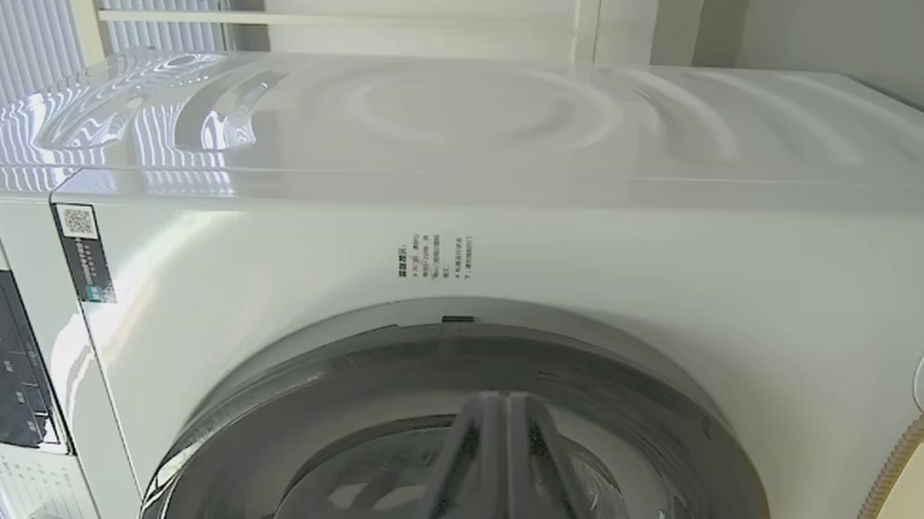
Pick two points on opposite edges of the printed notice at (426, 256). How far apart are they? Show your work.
Physical size ≈ 4.7 cm
Edge pixels: (395, 256), (474, 256)
Size in the image = 474 - 395 = 79 px
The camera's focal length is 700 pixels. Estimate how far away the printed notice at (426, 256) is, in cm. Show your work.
Depth = focal length × physical size / size in the image = 700 × 4.7 / 79 = 41.6 cm
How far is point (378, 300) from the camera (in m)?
0.429
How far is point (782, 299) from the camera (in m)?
0.438
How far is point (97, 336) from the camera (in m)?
0.432
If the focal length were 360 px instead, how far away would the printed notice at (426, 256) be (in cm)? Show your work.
Depth = focal length × physical size / size in the image = 360 × 4.7 / 79 = 21.4 cm
